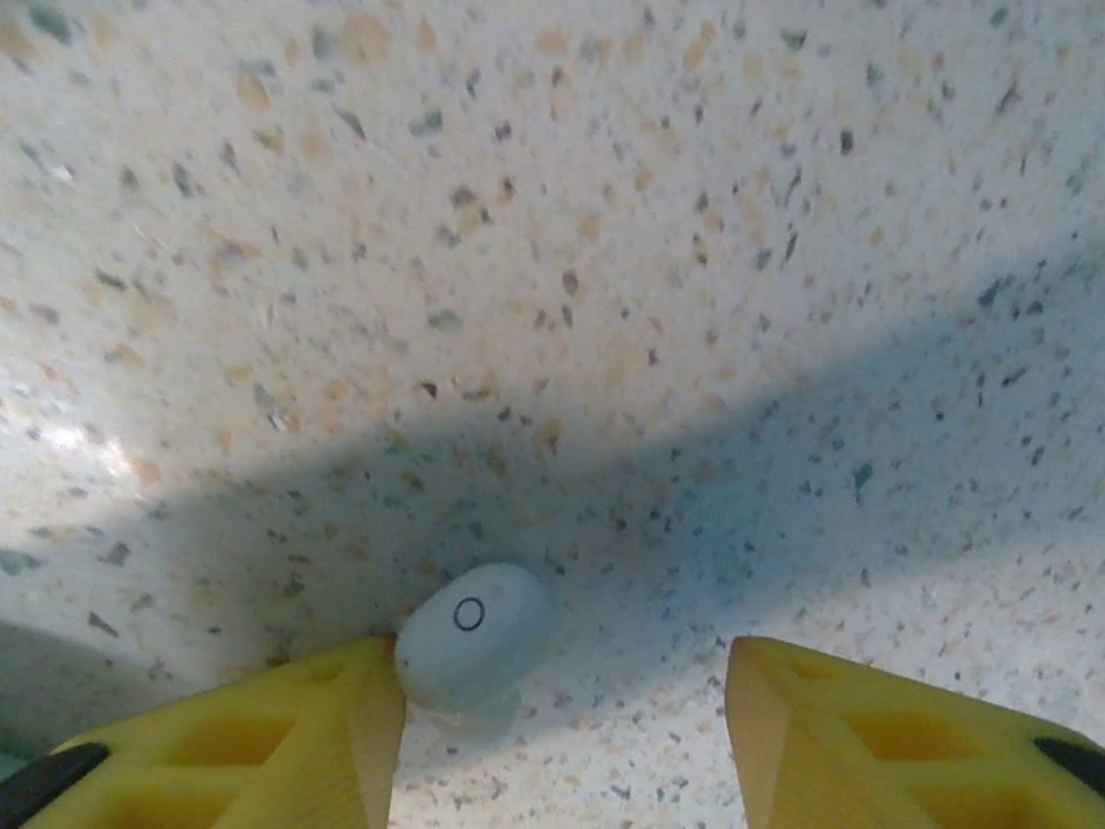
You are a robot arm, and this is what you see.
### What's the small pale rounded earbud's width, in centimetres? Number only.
2.2

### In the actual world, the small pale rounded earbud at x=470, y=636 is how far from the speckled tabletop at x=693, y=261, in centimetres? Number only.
5.3

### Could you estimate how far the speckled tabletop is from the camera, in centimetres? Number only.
8.1

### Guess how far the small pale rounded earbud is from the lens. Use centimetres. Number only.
8.3

